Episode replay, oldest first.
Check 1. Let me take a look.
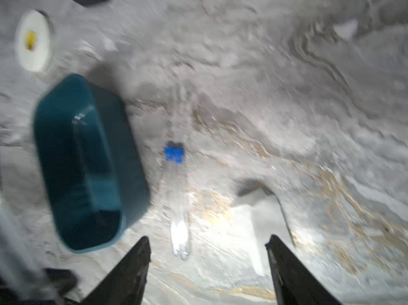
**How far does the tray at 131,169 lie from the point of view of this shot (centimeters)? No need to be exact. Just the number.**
27

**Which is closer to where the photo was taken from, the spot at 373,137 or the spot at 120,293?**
spot at 120,293

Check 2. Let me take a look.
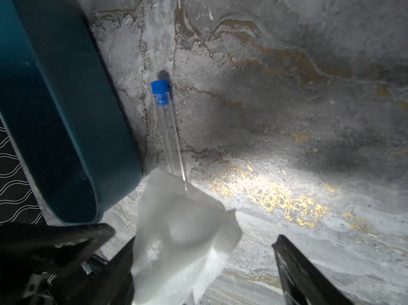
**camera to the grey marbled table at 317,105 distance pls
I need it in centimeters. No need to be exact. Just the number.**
11

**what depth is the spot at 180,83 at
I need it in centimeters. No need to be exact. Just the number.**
16

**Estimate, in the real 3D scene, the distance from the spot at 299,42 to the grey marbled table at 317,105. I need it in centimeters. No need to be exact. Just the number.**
4

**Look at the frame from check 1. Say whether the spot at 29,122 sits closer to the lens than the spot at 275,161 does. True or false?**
False

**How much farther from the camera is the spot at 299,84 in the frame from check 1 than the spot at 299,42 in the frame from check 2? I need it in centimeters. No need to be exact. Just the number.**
10

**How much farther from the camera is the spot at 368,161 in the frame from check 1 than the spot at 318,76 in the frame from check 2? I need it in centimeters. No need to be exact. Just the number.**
7

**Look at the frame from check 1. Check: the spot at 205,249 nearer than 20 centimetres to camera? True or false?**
False

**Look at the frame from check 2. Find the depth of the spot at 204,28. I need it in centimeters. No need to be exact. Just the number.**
13

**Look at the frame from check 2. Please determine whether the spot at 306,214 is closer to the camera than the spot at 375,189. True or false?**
False

